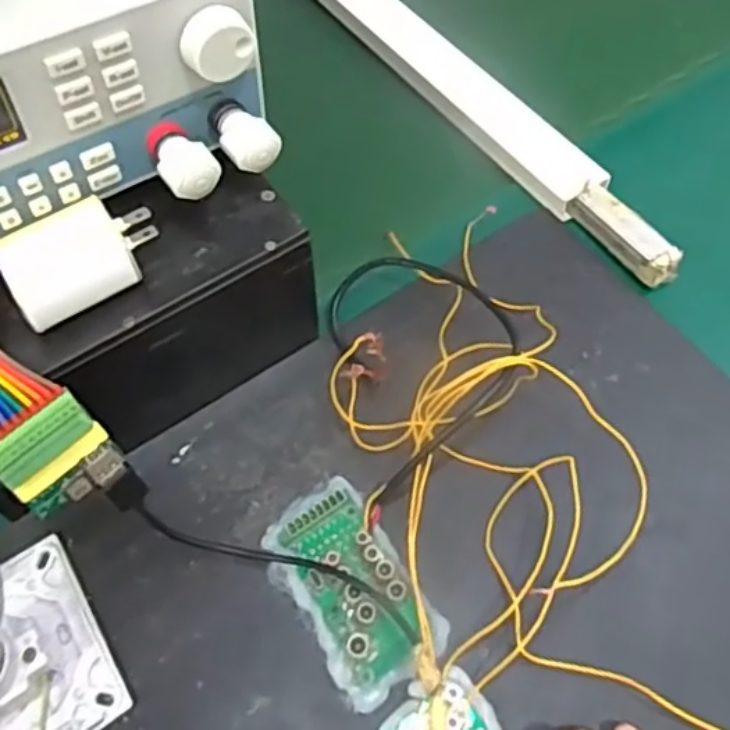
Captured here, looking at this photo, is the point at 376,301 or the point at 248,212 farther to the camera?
the point at 376,301

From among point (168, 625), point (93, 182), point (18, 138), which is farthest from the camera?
point (168, 625)

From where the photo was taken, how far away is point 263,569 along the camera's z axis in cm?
39.6

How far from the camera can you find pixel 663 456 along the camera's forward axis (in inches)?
16.65

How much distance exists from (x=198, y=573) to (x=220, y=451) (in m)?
0.060

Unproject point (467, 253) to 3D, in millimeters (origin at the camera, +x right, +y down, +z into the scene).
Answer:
(63, -72, 473)

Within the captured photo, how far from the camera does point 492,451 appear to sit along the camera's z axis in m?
0.420

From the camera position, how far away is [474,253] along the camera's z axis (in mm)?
474

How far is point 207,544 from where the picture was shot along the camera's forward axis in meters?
0.400

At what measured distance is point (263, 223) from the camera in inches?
14.38

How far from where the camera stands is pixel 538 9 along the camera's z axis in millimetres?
1181

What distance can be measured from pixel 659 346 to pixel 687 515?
92 mm

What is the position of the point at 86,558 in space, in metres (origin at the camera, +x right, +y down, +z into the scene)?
(-0.132, 0.087, 0.399)

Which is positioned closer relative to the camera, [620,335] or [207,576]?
[207,576]

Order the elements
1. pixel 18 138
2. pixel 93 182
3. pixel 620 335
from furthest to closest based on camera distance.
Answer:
pixel 620 335
pixel 93 182
pixel 18 138

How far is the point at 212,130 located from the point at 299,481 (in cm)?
18.0

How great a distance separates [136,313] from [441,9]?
735 mm

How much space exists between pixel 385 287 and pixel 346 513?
0.449 feet

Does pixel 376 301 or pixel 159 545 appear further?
pixel 376 301

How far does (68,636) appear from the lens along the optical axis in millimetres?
383

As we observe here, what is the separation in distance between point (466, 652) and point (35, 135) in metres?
0.289

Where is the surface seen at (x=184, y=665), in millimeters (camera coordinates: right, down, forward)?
(-80, 128, 380)

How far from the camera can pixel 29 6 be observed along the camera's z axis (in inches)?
11.62
